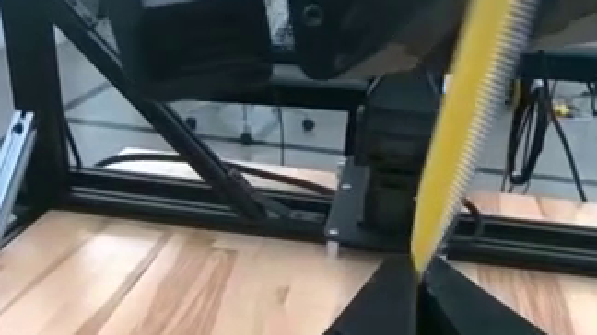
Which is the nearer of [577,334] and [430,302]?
[430,302]

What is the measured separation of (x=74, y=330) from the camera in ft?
1.515

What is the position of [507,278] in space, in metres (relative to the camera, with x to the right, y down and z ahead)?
(0.194, 0.103, 0.536)

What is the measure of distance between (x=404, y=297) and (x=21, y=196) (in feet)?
1.889

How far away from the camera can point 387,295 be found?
0.278ft

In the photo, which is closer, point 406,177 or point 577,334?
point 577,334

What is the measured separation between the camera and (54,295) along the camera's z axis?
0.498 meters

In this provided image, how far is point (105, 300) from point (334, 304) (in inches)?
7.24

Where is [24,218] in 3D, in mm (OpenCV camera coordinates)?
(-256, 48, 591)

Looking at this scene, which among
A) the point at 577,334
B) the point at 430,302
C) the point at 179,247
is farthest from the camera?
the point at 179,247

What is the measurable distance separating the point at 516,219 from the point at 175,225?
0.343 metres

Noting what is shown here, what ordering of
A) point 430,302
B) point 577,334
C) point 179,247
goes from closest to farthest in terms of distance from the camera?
point 430,302 < point 577,334 < point 179,247

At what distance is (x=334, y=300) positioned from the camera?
0.503m

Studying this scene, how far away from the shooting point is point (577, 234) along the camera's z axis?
1.880 ft

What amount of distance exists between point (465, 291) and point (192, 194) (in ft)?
1.843

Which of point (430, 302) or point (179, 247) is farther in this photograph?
point (179, 247)

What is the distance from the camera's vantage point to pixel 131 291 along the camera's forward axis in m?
0.508

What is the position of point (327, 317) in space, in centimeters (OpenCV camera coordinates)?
(2.4, 12.2, 48.5)

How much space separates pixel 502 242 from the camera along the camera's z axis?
56.3cm

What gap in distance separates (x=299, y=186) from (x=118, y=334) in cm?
27.4

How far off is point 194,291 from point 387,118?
0.737 ft

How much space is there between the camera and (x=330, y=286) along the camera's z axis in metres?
0.523

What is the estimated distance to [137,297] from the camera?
1.643 feet
